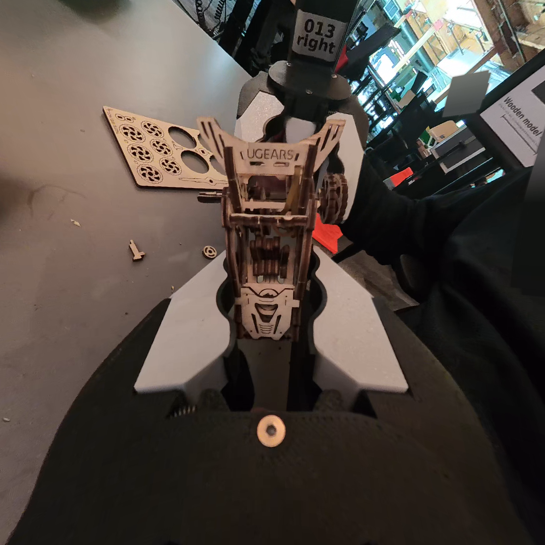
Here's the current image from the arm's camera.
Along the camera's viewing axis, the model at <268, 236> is 0.12 m out.
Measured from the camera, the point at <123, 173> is 0.20 m away.
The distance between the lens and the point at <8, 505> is 0.10 m.
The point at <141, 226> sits 0.19 m from the camera.
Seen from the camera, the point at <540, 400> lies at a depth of 0.14 m.
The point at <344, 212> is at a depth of 0.14 m.
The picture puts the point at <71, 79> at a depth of 0.21 m.
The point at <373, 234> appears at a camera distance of 0.37 m.
